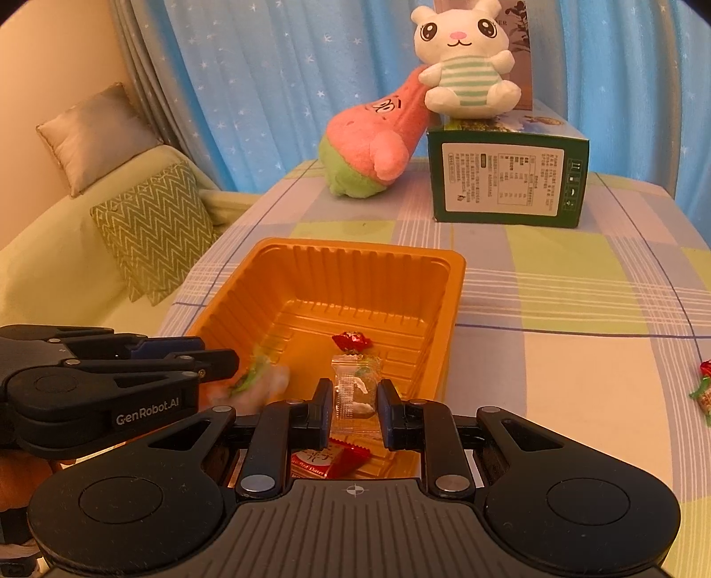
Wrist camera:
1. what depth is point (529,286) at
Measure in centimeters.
31.9 cm
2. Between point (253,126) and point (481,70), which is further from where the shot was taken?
Point (253,126)
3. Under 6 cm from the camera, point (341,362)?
No
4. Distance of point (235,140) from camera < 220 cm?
Yes
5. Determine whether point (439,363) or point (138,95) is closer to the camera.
Point (439,363)
